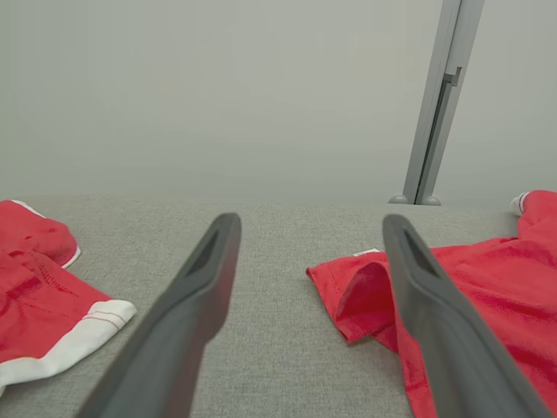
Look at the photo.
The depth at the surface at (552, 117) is 651 mm.
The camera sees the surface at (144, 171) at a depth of 759 mm.
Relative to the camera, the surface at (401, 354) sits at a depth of 213 mm.
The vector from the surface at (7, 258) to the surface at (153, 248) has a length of 107 mm.
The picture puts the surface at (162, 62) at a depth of 658 mm.
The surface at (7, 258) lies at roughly 273 mm from the camera.
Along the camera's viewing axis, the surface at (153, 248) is 351 mm out.
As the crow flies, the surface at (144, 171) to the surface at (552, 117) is 795 mm.
